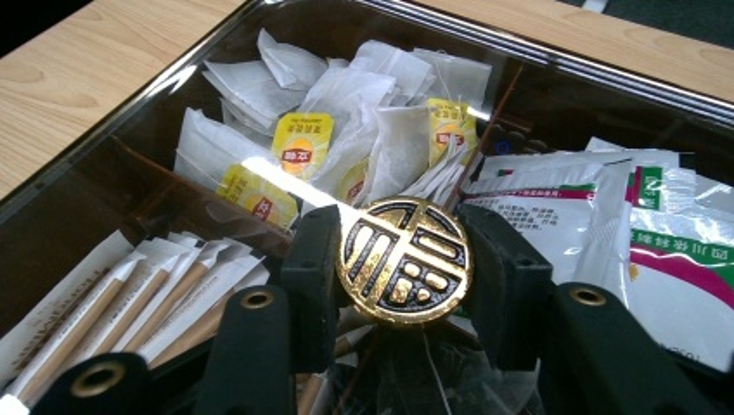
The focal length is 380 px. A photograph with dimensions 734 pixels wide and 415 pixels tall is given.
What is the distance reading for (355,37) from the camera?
19.9cm

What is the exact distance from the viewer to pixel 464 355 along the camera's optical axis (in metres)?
0.105

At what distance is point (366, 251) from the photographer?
8.9 cm

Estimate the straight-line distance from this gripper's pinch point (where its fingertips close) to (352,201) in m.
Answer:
0.034

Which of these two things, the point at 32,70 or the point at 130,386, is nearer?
the point at 130,386

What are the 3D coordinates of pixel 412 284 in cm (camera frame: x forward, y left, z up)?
(8.4, -1.0, -1.7)

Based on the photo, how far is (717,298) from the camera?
0.118 metres

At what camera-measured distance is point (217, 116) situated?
16.9cm

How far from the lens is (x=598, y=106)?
16.4 cm

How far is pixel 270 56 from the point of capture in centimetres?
18.3

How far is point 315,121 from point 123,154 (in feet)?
0.248

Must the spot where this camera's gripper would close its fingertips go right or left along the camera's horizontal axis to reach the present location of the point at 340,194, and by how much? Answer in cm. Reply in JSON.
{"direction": "left", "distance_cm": 1.8}

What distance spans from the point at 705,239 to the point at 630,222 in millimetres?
22

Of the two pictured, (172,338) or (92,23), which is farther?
(92,23)

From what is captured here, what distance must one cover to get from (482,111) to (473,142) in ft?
0.113

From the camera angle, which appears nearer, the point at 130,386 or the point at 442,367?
the point at 130,386

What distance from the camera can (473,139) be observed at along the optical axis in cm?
14.9

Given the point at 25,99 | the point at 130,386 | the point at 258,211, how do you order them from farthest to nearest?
the point at 25,99, the point at 258,211, the point at 130,386

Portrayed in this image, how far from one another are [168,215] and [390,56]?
4.88 inches

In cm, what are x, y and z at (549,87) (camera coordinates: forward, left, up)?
(17.0, -8.3, 5.4)

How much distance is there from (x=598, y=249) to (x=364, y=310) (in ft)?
0.296

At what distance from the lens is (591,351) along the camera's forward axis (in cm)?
5.4

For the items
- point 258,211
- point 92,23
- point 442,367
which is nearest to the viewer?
point 442,367

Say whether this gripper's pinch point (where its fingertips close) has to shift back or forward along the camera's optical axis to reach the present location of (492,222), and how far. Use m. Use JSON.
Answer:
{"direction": "back", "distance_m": 0.024}

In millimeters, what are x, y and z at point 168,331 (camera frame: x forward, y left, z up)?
(126, 67, -42)

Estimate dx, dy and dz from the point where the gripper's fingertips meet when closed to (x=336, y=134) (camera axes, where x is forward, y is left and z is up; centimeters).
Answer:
(3.7, 2.1, 3.6)

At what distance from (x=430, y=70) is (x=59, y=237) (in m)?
0.163
